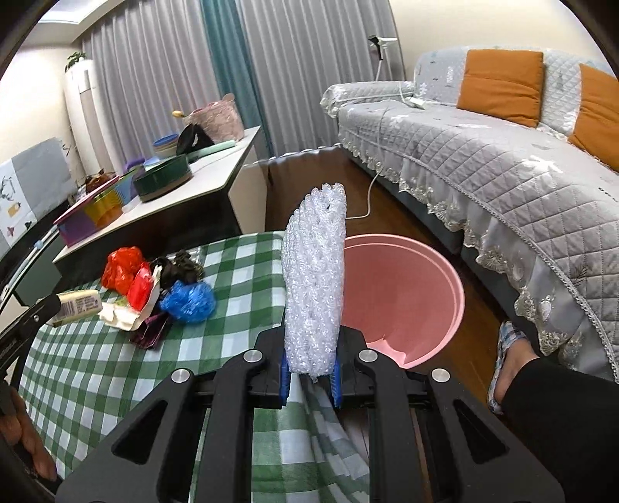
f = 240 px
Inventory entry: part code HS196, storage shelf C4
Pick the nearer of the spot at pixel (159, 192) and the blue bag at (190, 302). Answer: the blue bag at (190, 302)
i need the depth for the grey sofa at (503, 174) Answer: approx. 333 mm
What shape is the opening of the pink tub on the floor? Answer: Round
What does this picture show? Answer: A gripper holds a white, bubbly-textured object in a living room with a table, a pink tub and a sofa.
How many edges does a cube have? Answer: 12 edges
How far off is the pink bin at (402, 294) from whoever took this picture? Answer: approx. 424 mm
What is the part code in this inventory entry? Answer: HS196
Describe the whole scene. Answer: A black gripper holds up a white, bumpy-textured item in the middle of a living room. On the left, a table with a green and white checked cloth has several crumpled bags on it, and a counter behind it holds assorted containers. On the right, a sofa with a quilted cover and orange cushions stands near a pink tub on a dark floor, and someone's foot in a sandal is visible.
